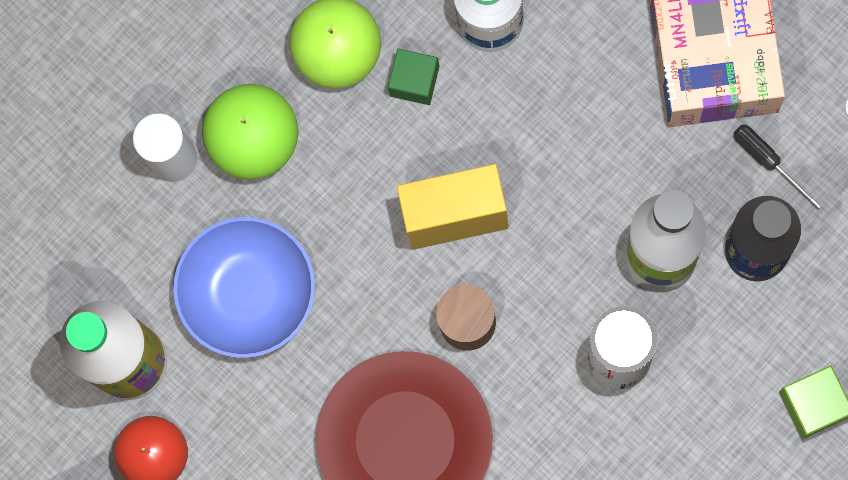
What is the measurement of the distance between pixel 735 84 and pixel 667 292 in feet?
0.61

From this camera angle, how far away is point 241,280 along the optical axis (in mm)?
2142

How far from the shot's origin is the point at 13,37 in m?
2.19

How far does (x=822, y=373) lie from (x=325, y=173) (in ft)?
1.50

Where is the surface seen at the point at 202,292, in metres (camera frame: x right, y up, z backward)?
(-0.189, -0.045, -2.138)

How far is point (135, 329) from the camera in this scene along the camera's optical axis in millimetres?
1994

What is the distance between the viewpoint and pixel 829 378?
206.2cm

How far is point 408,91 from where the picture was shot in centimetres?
212.9

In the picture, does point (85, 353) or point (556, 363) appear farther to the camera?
point (556, 363)

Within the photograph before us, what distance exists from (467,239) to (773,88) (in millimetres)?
289

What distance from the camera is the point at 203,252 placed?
2134 millimetres

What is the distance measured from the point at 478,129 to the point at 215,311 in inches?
10.82

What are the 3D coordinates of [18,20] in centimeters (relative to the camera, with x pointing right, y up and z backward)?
(-35.6, 19.3, -219.4)

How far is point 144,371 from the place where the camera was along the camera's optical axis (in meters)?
2.05

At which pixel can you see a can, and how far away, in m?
[621, 347], 1.985 m

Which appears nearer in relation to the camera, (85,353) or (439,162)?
(85,353)

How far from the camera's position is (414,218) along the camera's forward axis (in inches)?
80.95

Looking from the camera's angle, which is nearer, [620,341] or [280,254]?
[620,341]
